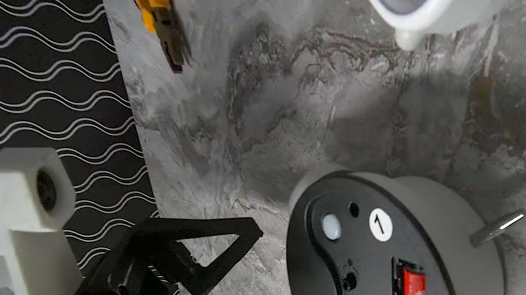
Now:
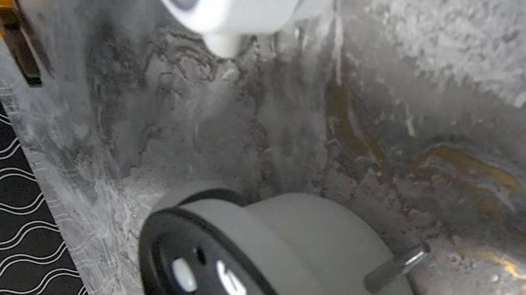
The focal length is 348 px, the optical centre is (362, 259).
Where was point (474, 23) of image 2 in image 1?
out of view
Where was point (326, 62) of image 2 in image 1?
[477, 59]
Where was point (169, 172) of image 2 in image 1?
[295, 147]
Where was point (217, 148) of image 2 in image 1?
[352, 127]
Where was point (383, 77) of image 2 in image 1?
out of view
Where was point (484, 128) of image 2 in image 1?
out of view
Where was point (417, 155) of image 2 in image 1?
out of view
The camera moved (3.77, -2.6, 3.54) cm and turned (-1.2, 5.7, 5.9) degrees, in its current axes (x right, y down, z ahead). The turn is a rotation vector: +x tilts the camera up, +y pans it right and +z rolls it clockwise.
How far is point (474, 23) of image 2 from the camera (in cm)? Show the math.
Same point in image 1: out of view, so can't triangulate
Depth ≈ 8.4 cm
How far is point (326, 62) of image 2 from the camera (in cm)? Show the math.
Same point in image 1: (477, 59)
Lens distortion: small, but non-square pixels can throw off triangulation
Depth ≈ 11.6 cm
